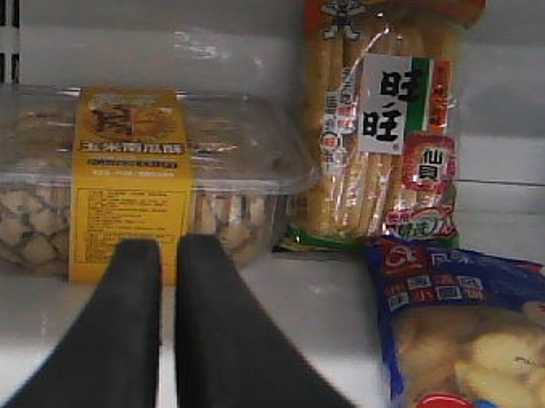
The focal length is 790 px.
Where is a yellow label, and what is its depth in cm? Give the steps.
Location: (127, 174)
Opposite edges: (73, 183), (192, 188)
Span in pixels = √((192 - 73)² + (188 - 183)²) = 119 px
Physical span ≈ 7.1 cm
Depth = focal length · physical span / span in pixels = 790 · 7.1 / 119 = 47.1 cm
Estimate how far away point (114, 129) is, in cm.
52.3
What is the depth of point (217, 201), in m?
0.495
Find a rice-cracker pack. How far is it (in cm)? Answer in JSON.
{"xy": [385, 116], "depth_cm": 55.9}
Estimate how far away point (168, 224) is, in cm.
49.0
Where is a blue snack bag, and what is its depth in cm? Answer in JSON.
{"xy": [494, 355], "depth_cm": 41.9}
